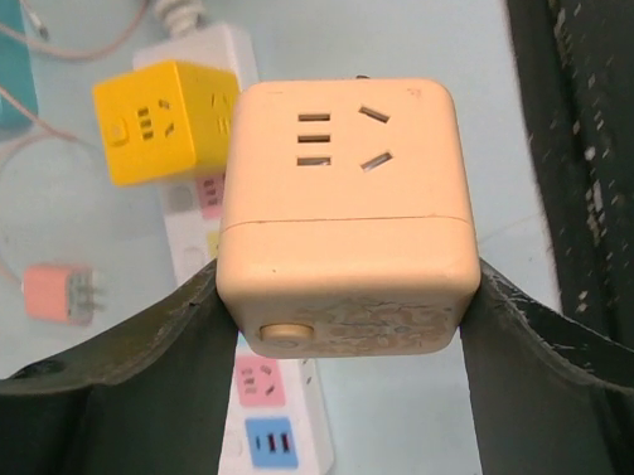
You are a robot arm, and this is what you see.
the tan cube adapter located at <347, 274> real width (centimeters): 5.4
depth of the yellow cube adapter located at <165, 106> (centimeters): 28.5
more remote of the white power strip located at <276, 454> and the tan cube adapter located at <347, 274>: white power strip
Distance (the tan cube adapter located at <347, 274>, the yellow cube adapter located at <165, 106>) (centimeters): 21.2
